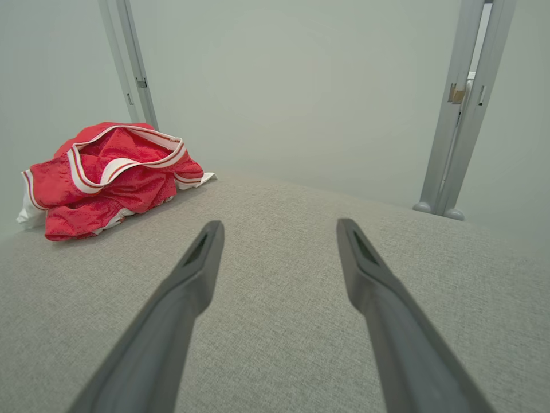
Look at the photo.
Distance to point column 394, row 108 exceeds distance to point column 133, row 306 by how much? Roughly 35.3 cm
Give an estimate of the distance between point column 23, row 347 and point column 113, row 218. Roughly 17.4 cm
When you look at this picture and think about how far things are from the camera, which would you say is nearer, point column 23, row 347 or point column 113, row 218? Point column 23, row 347
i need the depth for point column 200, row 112 Roughly 93.4 cm
